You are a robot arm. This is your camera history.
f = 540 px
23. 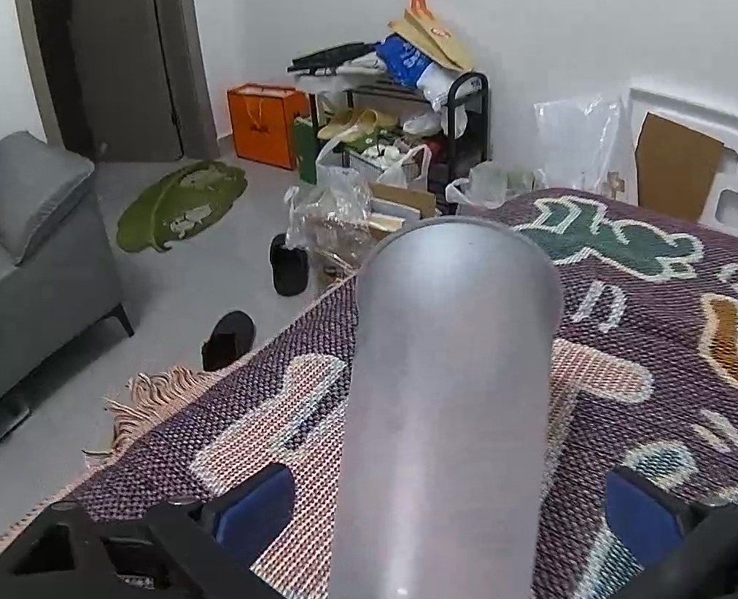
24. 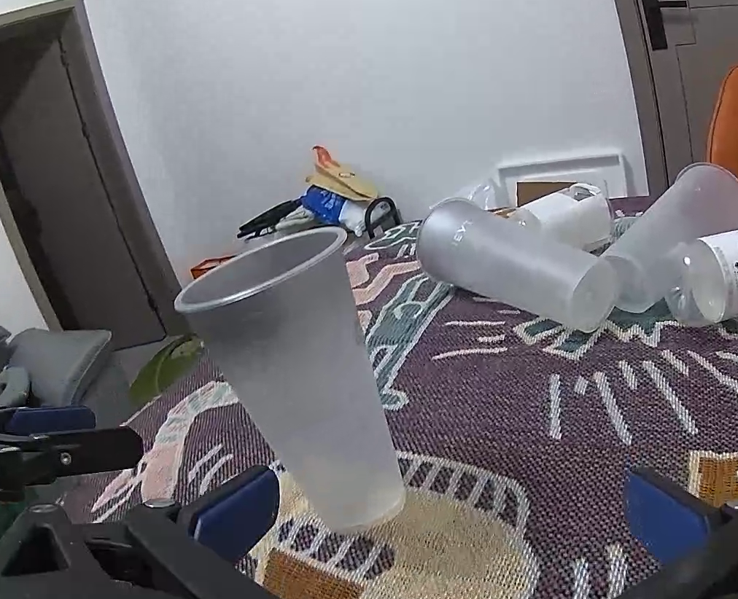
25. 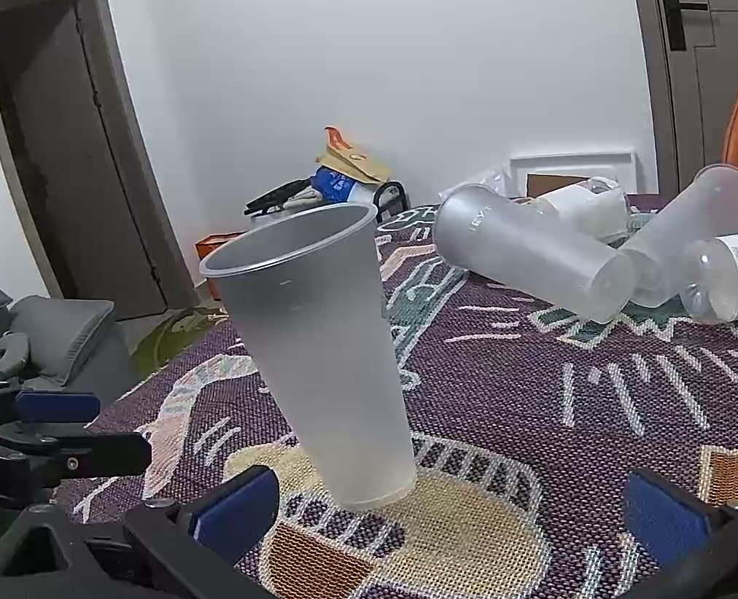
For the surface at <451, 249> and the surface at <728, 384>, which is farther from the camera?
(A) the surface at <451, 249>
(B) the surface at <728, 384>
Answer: A
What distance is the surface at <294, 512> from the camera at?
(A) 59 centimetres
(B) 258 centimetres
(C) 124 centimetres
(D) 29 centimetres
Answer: D
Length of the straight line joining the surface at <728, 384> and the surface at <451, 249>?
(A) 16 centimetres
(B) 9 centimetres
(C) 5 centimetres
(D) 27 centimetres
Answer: D
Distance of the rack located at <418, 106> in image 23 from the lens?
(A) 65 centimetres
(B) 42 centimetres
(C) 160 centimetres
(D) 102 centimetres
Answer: C
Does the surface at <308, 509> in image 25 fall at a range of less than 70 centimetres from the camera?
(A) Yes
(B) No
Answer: A
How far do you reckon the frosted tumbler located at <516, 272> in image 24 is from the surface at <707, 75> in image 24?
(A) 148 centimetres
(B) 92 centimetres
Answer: A
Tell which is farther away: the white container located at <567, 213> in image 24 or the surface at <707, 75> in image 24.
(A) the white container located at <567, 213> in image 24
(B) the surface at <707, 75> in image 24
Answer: B
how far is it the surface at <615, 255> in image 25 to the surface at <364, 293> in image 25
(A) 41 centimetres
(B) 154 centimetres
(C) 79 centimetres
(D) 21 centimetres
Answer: D
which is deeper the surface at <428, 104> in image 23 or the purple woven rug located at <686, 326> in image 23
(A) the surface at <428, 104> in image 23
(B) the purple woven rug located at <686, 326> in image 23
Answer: A
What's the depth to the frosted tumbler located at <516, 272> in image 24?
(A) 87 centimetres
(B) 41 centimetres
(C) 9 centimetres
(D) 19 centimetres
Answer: B
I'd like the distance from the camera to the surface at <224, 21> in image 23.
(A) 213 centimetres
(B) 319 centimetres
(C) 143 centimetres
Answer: A
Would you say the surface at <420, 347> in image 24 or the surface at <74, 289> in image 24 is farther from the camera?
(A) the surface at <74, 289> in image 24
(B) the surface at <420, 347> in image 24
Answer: A
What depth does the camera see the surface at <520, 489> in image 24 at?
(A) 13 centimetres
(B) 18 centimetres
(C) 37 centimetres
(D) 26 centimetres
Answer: D
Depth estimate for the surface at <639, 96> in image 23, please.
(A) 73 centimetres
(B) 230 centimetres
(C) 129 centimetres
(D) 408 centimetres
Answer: C
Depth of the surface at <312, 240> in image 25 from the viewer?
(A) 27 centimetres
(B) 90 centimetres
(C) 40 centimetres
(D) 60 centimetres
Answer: A
